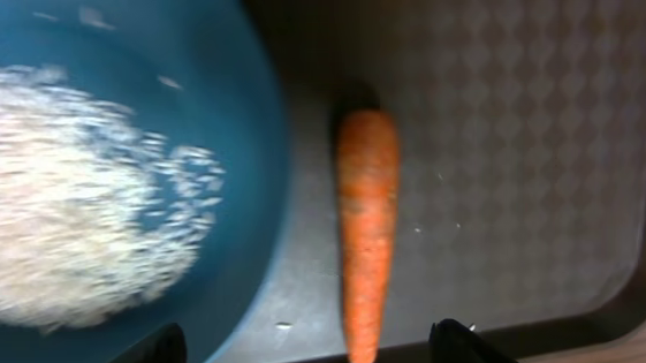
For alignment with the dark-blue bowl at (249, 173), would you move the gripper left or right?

Horizontally, the dark-blue bowl at (249, 173) is offset from the gripper to the left.

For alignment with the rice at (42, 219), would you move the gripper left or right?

Horizontally, the rice at (42, 219) is offset from the gripper to the left.

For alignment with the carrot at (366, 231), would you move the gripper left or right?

Horizontally, the carrot at (366, 231) is offset from the gripper to the right.

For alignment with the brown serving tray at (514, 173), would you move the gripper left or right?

Horizontally, the brown serving tray at (514, 173) is offset from the gripper to the right.

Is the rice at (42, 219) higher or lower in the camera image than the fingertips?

The rice at (42, 219) is higher in the camera image.

